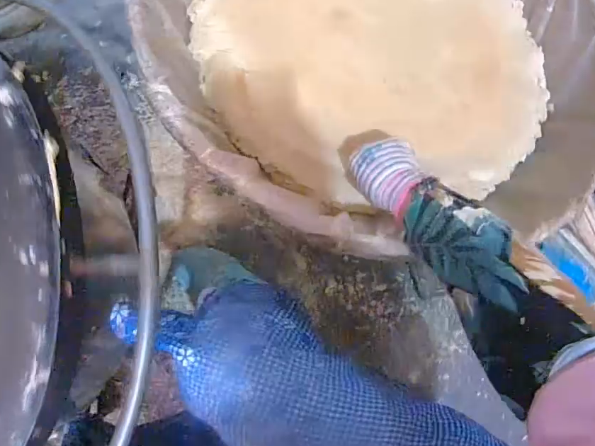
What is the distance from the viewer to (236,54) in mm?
631

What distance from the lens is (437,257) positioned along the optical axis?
1.311 ft

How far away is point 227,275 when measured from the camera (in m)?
0.806

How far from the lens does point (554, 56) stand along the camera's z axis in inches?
25.03

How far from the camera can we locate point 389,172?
0.514 m

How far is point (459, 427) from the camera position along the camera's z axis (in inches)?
14.90

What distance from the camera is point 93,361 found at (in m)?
0.548

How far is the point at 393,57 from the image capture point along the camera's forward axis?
66.5cm
